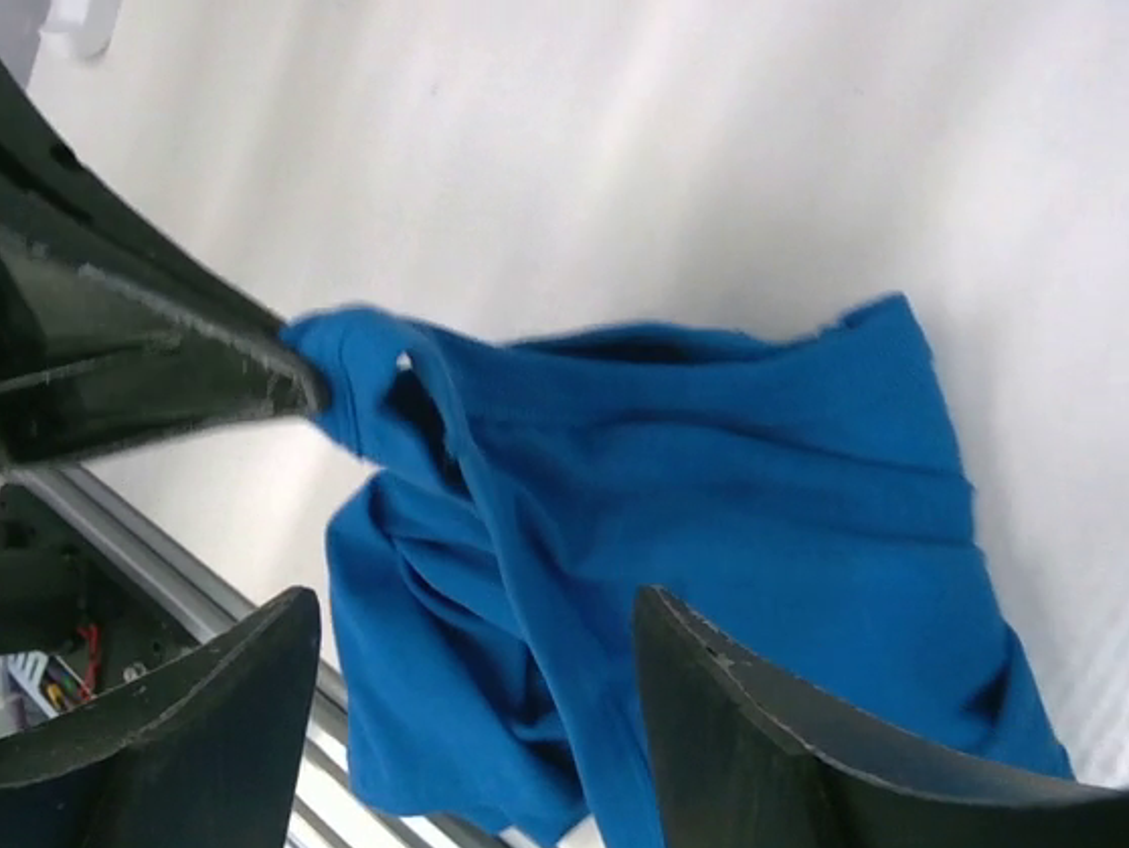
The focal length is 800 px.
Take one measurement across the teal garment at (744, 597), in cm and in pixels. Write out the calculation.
Real size ≈ 23.3 cm
Opposite edges: (341, 657), (984, 562)
Size in the image = √((984 - 341)² + (657 - 562)²) = 650 px
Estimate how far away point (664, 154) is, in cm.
31.6
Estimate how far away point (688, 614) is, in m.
0.125
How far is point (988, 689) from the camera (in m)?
0.233
